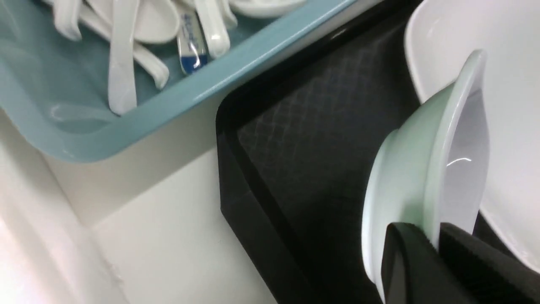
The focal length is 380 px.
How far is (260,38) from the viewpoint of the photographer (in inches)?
7.87

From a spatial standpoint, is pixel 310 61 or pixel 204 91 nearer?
pixel 204 91

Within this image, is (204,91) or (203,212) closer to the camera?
(204,91)

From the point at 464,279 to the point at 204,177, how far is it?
0.22 meters

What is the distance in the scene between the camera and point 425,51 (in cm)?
28.4

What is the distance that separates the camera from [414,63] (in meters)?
0.28

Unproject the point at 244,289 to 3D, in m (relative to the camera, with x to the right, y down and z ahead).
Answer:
(-0.020, 0.099, 0.285)

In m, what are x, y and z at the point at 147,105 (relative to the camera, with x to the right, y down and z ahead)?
(-0.063, -0.026, 0.195)

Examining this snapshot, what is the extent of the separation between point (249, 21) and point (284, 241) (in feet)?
0.52

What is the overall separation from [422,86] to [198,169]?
0.580 ft

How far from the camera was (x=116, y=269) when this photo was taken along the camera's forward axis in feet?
0.90

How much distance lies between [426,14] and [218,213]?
0.21 meters

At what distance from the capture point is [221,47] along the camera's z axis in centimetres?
25.2

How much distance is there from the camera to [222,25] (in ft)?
0.82

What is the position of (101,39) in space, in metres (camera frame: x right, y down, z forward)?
(-0.121, -0.084, 0.274)

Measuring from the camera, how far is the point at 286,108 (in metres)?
0.29

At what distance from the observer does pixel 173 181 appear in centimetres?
28.2

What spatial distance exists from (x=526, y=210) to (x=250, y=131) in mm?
226

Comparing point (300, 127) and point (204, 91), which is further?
point (300, 127)

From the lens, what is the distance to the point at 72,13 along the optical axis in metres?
0.24
